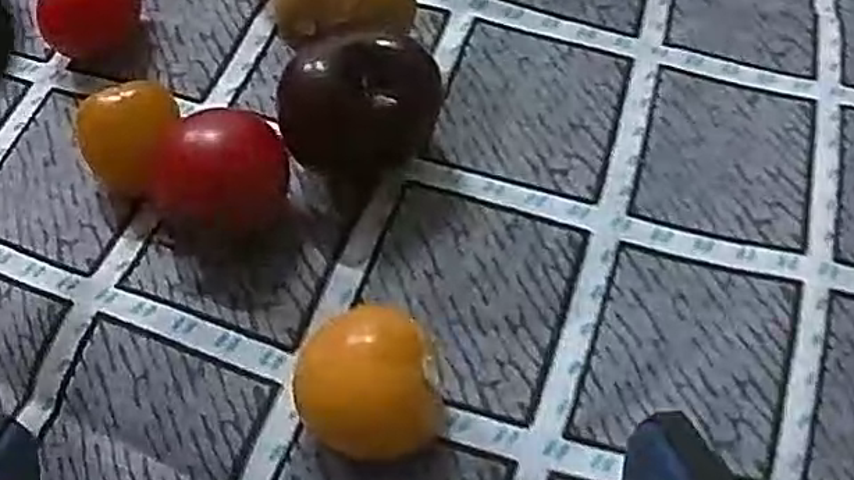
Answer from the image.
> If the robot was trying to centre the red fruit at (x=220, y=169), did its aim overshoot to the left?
no
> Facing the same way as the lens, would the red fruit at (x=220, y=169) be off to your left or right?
left
